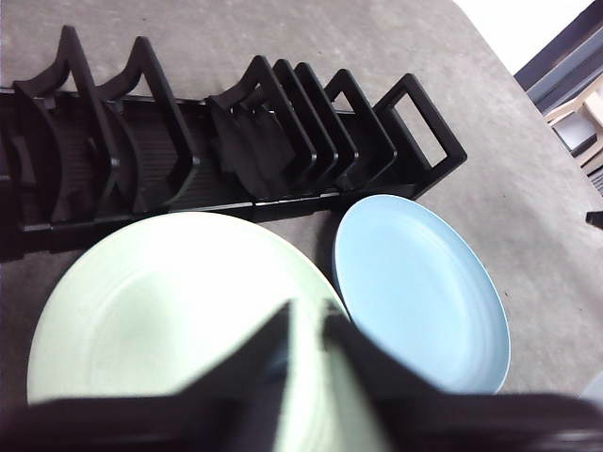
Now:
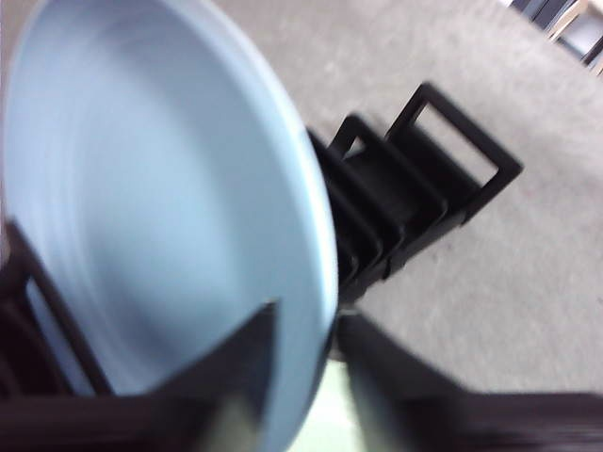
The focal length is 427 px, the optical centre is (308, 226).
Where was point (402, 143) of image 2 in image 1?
[379, 120]
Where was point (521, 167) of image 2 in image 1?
[464, 157]
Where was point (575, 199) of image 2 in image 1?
[510, 218]
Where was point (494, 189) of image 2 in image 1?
[440, 173]
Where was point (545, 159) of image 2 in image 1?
[495, 183]
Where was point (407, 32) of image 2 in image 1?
[410, 51]
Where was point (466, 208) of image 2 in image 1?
[416, 183]
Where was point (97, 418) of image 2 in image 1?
on the gripper
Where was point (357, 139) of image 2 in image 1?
[342, 93]
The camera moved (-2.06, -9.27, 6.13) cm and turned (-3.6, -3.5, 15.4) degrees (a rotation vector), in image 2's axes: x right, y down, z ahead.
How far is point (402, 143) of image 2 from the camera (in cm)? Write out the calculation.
Same point in image 1: (379, 120)
Lens distortion: small
Without the rotation = (379, 120) rotated by (3.6, 3.5, -15.4) degrees = (372, 71)
Shift in y = 71 - 143 = -72 px
Pixels from centre = 71 - 226 = -155 px
Depth = (focal length · move down - pixels from centre · move ahead) / shift = (427 · (-9.27) - (-155) · 6.13) / (-72) = (-3958.29 - (-950.15)) / (-72) = -3008.14 / (-72) = 41.8 cm
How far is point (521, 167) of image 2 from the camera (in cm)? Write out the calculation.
Same point in image 1: (464, 157)
Lens distortion: small
Without the rotation = (464, 157) rotated by (3.6, 3.5, -15.4) degrees = (468, 83)
Shift in y = 83 - 167 = -84 px
Pixels from centre = 83 - 226 = -143 px
Depth = (focal length · move down - pixels from centre · move ahead) / shift = (427 · (-9.27) - (-143) · 6.13) / (-84) = (-3958.29 - (-876.59)) / (-84) = -3081.7 / (-84) = 36.7 cm
